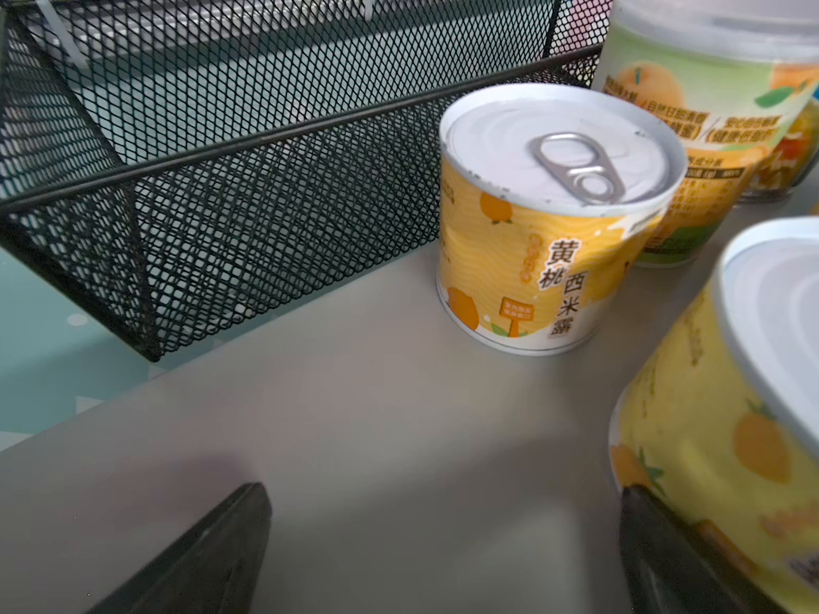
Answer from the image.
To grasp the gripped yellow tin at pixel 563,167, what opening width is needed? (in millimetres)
64 millimetres

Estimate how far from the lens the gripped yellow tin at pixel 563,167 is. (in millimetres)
101 millimetres

